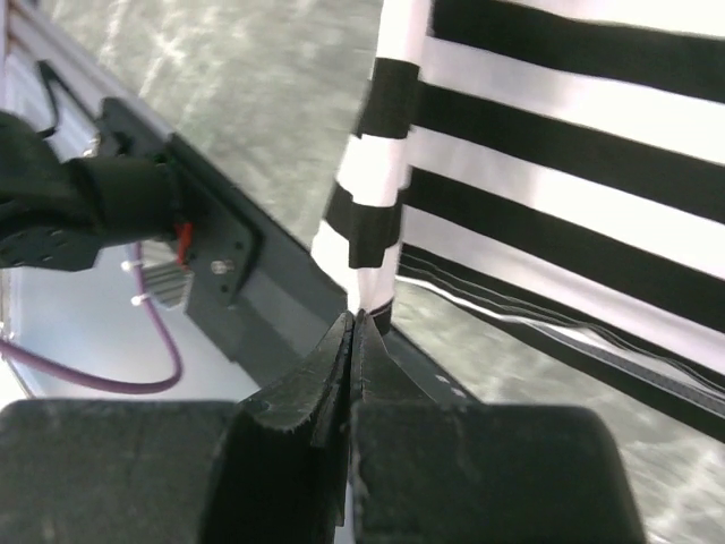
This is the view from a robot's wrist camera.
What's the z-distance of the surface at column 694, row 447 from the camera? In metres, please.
Depth: 0.18 metres.
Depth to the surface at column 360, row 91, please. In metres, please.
Its depth is about 0.24 metres.
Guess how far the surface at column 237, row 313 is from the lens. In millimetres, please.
334 millimetres from the camera.
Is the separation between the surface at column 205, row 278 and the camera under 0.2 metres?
no
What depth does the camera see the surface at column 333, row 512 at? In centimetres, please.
It's 7 centimetres away.
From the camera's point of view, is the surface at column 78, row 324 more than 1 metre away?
no
